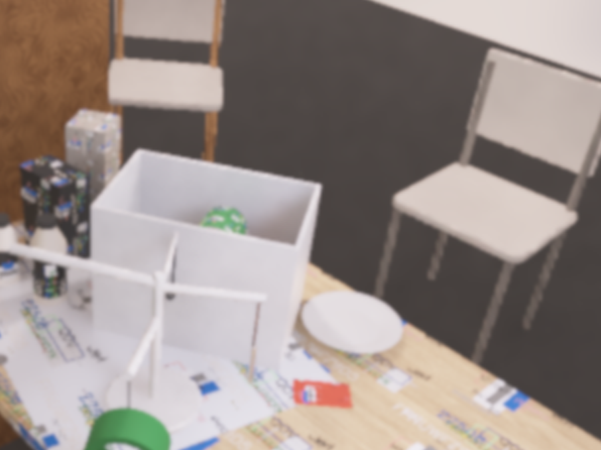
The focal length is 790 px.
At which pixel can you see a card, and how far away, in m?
(322, 393), 1.156 m

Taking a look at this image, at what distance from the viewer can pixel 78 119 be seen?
1349 millimetres

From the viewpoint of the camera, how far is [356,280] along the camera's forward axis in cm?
287.7

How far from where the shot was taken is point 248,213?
1.289 m

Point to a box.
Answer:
(58,197)

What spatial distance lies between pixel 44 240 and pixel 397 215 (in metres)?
1.460

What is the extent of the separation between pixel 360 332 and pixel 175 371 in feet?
1.071

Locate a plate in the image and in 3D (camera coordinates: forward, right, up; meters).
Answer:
(352, 322), at (1.317, 0.086, -0.162)

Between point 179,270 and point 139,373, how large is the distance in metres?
0.160

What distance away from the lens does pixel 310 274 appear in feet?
4.694

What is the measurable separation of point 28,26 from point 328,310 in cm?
81.2

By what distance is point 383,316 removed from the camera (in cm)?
133.1

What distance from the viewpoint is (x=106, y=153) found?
4.403 feet

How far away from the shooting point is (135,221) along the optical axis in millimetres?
1100

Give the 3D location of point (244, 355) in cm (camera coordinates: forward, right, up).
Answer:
(118.3, -8.4, -19.9)

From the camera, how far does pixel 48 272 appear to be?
121.1 cm

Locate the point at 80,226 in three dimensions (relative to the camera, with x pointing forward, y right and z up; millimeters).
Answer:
(1324, -374, -3)
